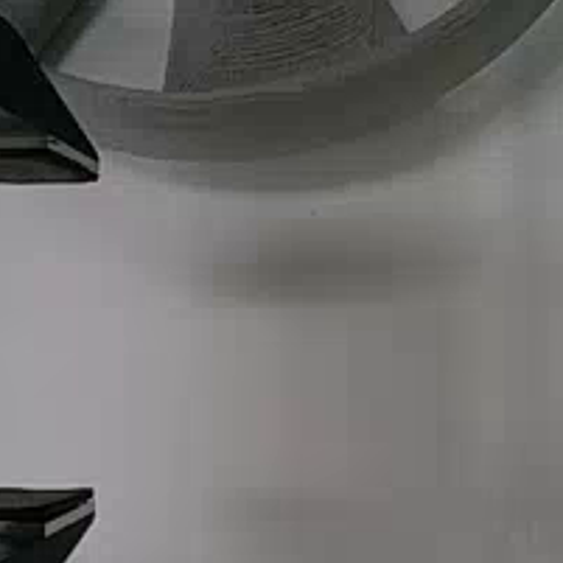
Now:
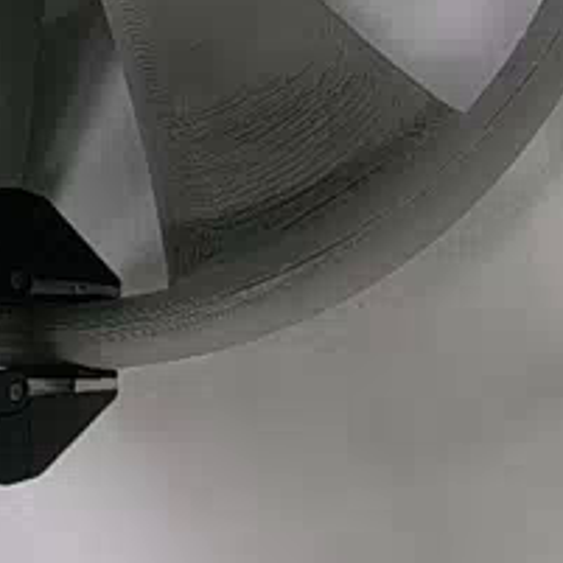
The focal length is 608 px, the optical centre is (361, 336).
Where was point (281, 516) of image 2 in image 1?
[197, 338]
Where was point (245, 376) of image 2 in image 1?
[210, 223]
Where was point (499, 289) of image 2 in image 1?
[429, 229]
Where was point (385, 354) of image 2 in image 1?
[322, 245]
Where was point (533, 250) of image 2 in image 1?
[468, 208]
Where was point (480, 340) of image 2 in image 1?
[399, 262]
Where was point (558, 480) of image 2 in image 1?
[417, 392]
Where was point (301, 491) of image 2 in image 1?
[219, 325]
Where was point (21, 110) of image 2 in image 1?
out of view
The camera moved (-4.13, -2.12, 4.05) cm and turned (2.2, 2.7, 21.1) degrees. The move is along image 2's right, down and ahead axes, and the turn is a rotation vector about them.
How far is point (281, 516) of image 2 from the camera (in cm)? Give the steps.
Match in image 1: (197, 338)
Lens distortion: small
Without the rotation = (197, 338) rotated by (-2.2, -2.7, -21.1) degrees = (182, 426)
Parallax in x = 182 - 281 = -99 px
Pixels from centre = 182 - 361 = -179 px
Depth = (focal length · move right - pixels from centre · move ahead) / parallax = (608 · (-4.13) - (-179) · 4.05) / (-99) = (-2511.04 - (-724.95)) / (-99) = -1786.09 / (-99) = 18.0 cm
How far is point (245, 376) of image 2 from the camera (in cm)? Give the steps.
Match in image 1: (210, 223)
Lens distortion: small
Without the rotation = (210, 223) rotated by (-2.2, -2.7, -21.1) degrees = (154, 313)
Parallax in x = 154 - 245 = -91 px
Pixels from centre = 154 - 361 = -207 px
Depth = (focal length · move right - pixels from centre · move ahead) / parallax = (608 · (-4.13) - (-207) · 4.05) / (-91) = (-2511.04 - (-838.35)) / (-91) = -1672.69 / (-91) = 18.4 cm
